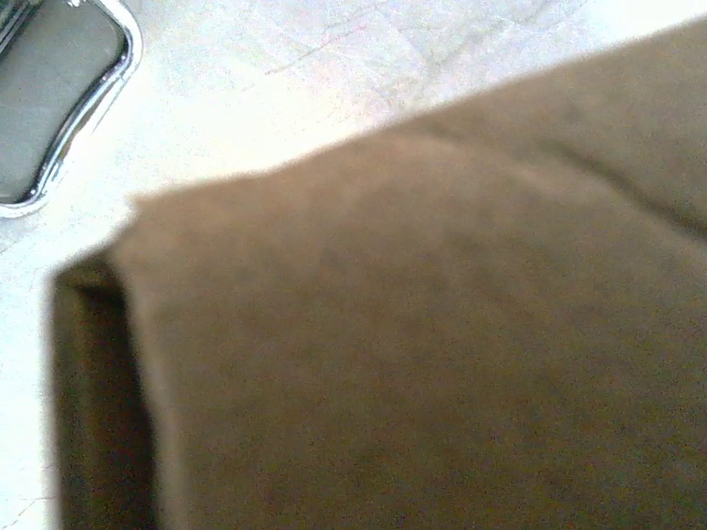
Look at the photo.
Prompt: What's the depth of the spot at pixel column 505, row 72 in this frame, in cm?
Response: 25.5 cm or so.

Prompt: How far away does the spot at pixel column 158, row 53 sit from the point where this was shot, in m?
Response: Approximately 0.199 m.

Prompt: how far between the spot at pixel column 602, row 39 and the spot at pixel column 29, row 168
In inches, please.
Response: Just about 13.0 in.

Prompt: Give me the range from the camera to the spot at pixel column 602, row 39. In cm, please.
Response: Depth: 27.3 cm.

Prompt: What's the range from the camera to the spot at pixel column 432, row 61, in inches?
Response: 9.5 in from the camera.

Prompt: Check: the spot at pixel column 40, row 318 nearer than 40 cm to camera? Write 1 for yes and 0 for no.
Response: 1

